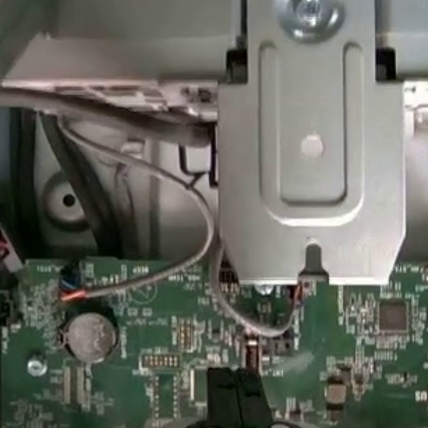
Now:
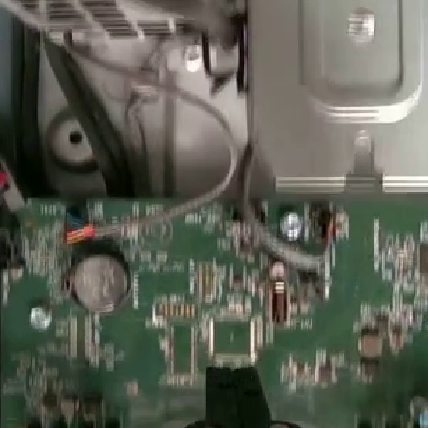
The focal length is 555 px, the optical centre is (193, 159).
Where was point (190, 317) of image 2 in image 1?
[173, 366]
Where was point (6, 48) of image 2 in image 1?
[5, 123]
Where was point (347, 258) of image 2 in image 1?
[315, 314]
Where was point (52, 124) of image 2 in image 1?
[47, 187]
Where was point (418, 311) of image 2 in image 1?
[378, 362]
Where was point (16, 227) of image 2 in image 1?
[14, 287]
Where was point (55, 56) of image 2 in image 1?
[50, 126]
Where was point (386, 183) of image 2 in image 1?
[332, 281]
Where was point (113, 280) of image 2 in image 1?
[103, 335]
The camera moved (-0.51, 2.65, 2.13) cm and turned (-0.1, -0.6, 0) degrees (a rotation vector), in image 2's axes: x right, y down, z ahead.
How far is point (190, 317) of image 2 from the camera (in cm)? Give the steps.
In image 1: (173, 366)
Lens distortion: small
With the camera's turn undone = (173, 366) rotated by (0.1, 0.6, 0) degrees = (179, 365)
Disparity in y = 365 - 317 = 48 px
Pixels from centre = 365 - 159 = 206 px
Depth = (focal length * move down - pixels from centre * move ahead) / disparity = (555 * 2.65 - 206 * 2.13) / 48 = (1470.75 - 438.78) / 48 = 1031.97 / 48 = 21.5 cm
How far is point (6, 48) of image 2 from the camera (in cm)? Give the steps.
In image 1: (5, 123)
Lens distortion: small
With the camera's turn undone = (5, 123) rotated by (0.1, 0.6, 0) degrees = (11, 122)
Disparity in y = 122 - 48 = 74 px
Pixels from centre = 122 - 159 = -37 px
Depth = (focal length * move down - pixels from centre * move ahead) / disparity = (555 * 2.65 - (-37) * 2.13) / 74 = (1470.75 - (-78.81)) / 74 = 1549.56 / 74 = 20.9 cm
